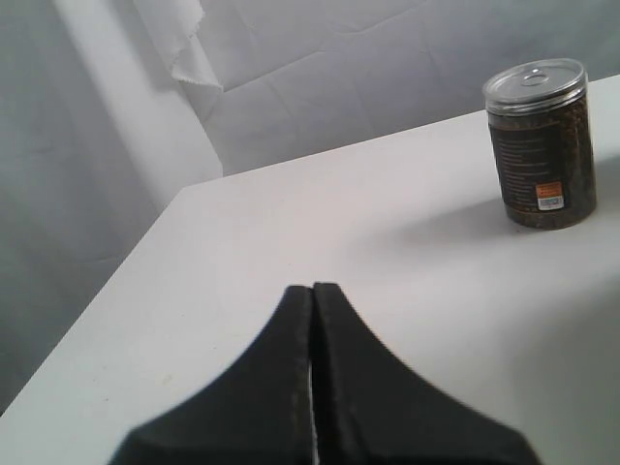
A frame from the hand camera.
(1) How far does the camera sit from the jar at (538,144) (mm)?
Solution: Roughly 351 millimeters
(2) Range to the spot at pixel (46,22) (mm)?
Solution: Roughly 688 millimeters
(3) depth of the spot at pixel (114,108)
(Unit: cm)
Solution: Roughly 73.9 centimeters
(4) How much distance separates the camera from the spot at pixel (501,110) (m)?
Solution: Roughly 0.352 meters
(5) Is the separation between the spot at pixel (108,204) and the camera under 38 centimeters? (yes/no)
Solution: No
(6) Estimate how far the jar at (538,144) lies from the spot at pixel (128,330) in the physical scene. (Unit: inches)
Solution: Roughly 16.2 inches
